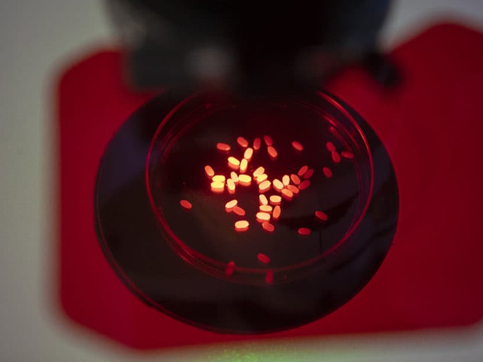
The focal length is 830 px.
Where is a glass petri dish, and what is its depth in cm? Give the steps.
Position in the image: (208, 204)
Edges: (147, 186), (372, 178)
Size in the image = sqrt((372 - 147)^2 + (186 - 178)^2) = 225 px
Physical size: about 8.9 cm
Distance = focal length * physical size / size in the image = 830 * 8.9 / 225 = 32.8 cm
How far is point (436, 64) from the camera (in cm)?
35.4
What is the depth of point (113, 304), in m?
0.308
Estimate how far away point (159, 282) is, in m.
0.309
